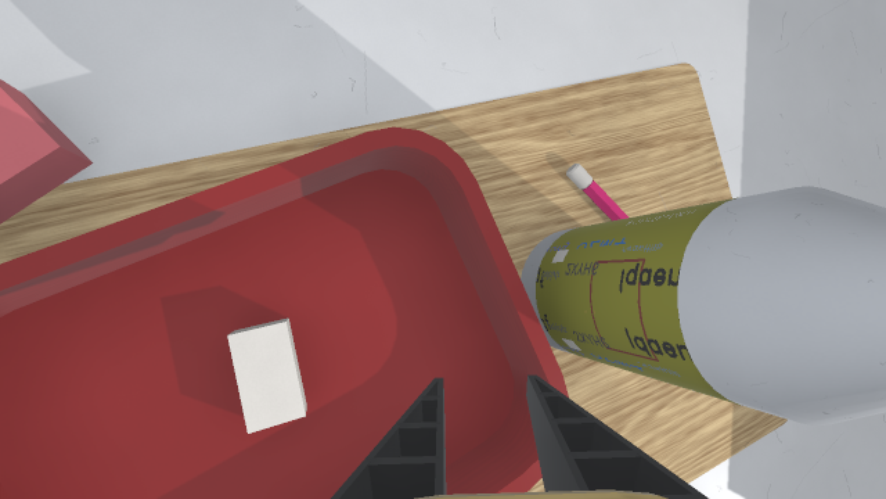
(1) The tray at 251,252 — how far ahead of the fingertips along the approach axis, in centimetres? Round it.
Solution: 6
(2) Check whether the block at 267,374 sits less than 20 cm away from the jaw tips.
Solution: Yes.
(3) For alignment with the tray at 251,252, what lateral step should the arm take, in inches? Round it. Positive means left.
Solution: 3
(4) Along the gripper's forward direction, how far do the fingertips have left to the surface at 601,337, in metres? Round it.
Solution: 0.03
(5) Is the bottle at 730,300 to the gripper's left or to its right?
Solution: right
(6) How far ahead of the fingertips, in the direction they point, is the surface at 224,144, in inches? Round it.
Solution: 3
